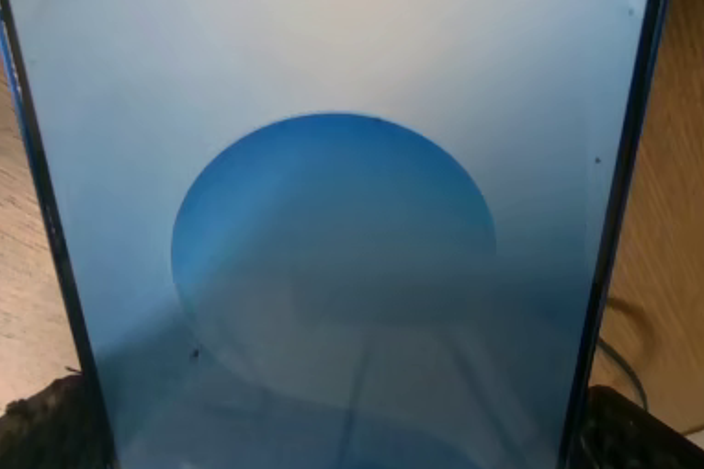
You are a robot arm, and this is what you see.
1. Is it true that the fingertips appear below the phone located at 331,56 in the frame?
yes
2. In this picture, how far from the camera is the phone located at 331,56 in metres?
0.070
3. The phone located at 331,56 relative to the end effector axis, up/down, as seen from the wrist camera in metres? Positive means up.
0.057
